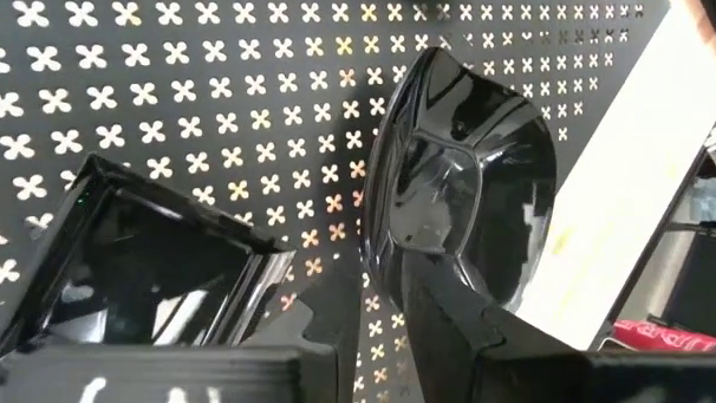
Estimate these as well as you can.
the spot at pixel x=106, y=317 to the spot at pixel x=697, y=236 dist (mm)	2956
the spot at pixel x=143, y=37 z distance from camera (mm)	111
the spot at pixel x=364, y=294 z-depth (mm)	156
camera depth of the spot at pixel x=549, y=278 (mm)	433
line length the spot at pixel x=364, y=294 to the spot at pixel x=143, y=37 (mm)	118
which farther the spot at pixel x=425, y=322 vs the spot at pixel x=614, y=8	spot at pixel x=614, y=8
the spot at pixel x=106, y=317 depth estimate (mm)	111
